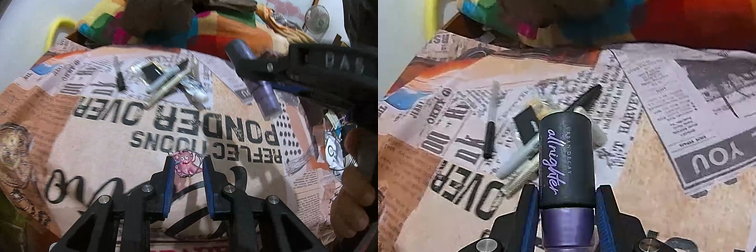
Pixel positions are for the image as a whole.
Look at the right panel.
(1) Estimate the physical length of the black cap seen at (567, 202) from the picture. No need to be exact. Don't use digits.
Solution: four centimetres
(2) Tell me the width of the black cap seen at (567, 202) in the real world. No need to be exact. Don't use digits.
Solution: two centimetres
